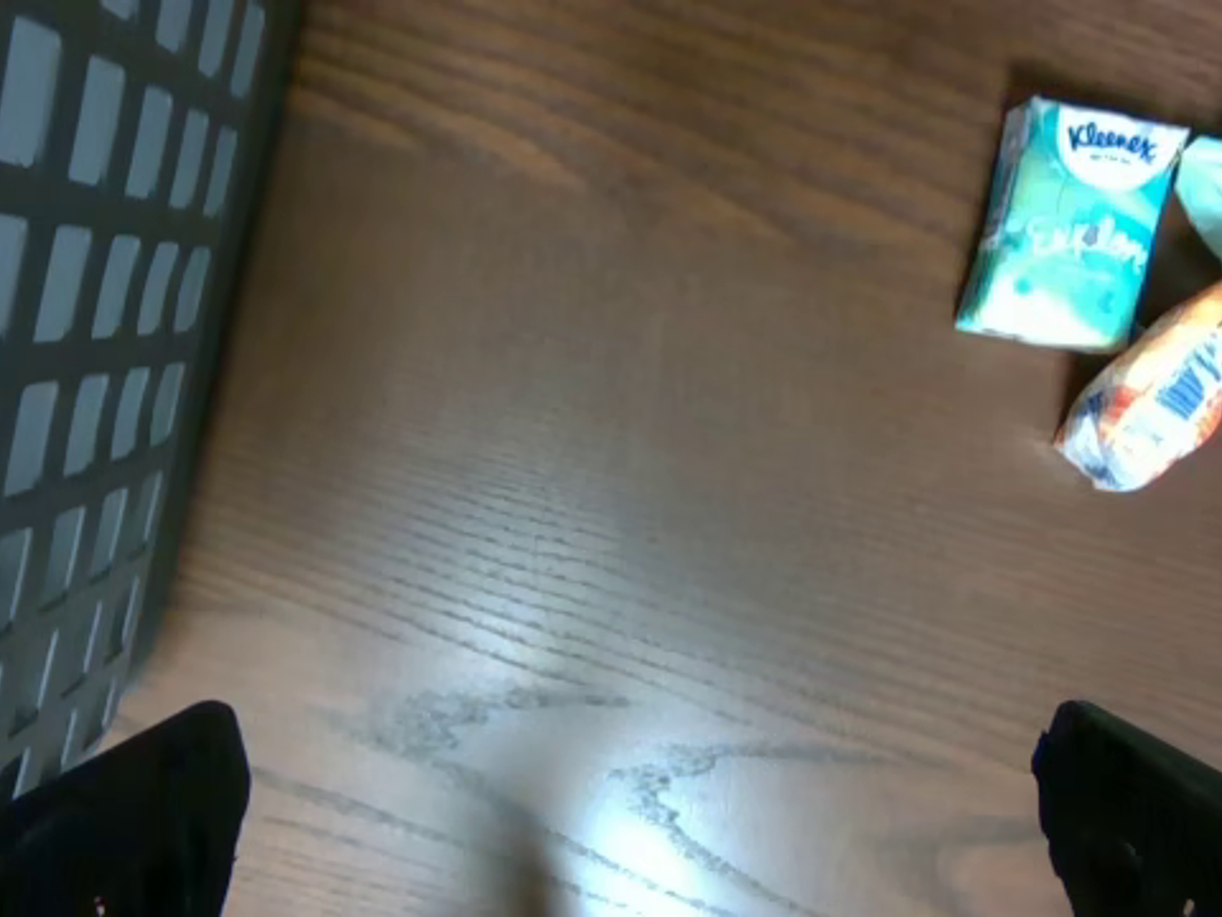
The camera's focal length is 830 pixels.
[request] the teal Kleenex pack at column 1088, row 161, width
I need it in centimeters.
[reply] My estimate is 5.0 centimeters.
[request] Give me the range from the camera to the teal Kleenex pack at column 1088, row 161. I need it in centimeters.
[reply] The camera is 25.6 centimeters from the teal Kleenex pack at column 1088, row 161.
